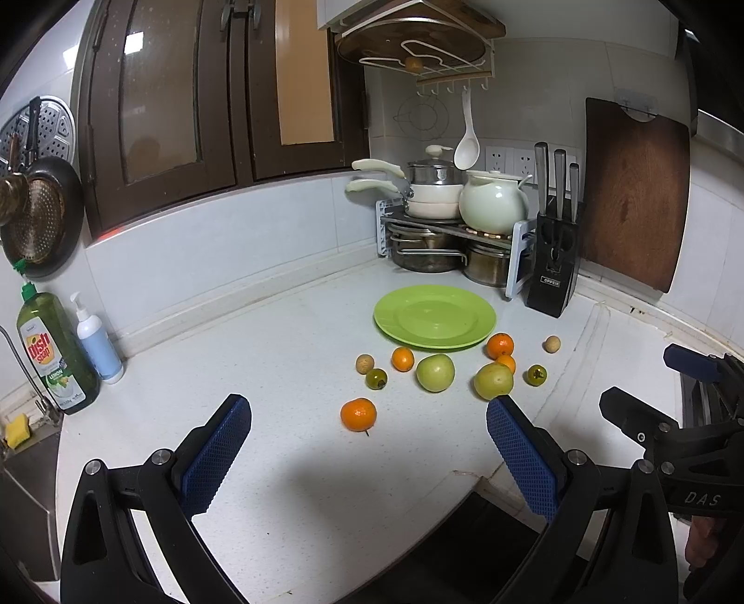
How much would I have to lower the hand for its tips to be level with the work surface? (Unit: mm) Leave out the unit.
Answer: 177
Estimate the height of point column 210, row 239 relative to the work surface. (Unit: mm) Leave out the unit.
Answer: 167
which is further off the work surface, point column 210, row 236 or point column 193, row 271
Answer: point column 210, row 236
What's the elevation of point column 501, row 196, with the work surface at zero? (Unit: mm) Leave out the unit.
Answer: 215
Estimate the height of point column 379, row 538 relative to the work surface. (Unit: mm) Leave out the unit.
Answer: 0
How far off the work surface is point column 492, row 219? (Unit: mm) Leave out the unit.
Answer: 166
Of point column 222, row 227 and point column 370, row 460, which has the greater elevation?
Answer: point column 222, row 227
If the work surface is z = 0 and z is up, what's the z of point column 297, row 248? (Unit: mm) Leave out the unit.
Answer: 87
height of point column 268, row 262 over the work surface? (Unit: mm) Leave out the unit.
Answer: 75
